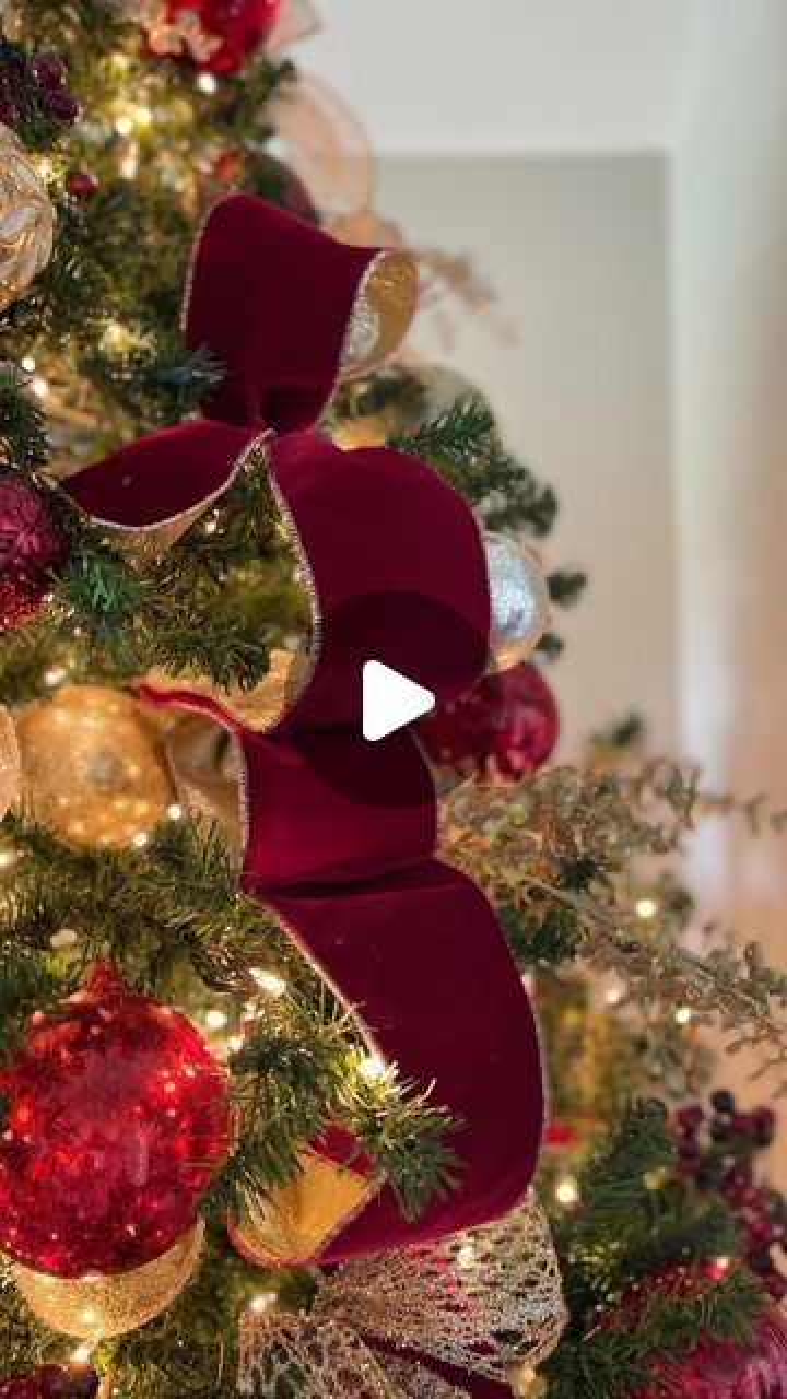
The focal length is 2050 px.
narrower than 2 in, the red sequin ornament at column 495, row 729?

no

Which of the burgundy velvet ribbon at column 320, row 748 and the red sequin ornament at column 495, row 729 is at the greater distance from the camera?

the red sequin ornament

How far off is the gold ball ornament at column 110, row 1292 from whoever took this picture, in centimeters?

98.3 cm

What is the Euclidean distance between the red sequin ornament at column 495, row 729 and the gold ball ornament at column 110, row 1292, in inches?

16.6 in

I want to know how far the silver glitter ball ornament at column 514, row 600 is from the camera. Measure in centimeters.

107.1 cm

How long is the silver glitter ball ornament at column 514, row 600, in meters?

0.066 m

